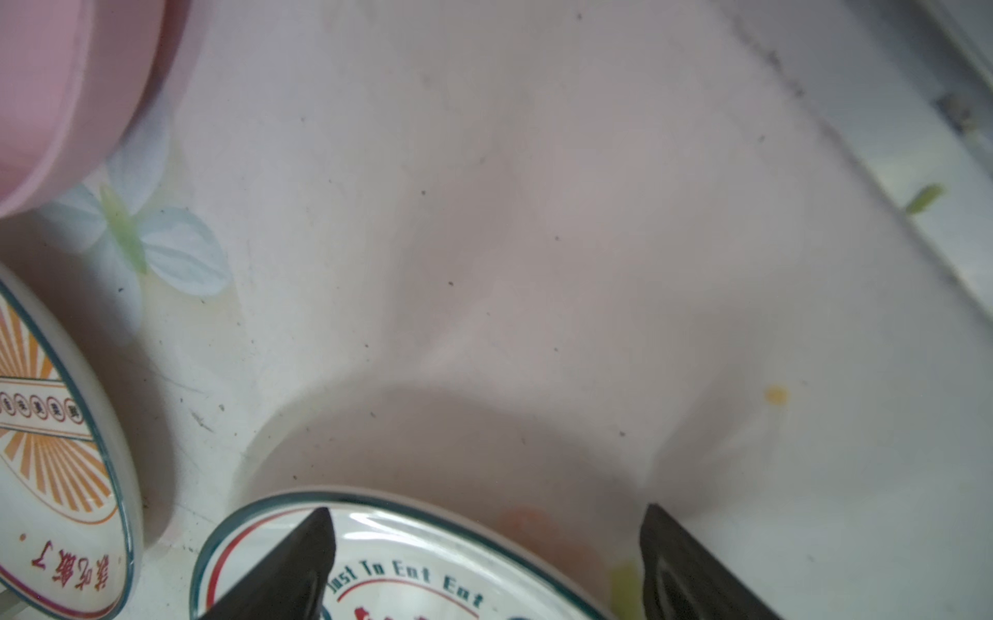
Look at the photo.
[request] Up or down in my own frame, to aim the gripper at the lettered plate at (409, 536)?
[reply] down
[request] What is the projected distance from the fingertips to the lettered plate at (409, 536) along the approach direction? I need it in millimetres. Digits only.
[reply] 13
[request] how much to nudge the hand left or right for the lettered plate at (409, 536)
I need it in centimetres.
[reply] 2.4 to the left
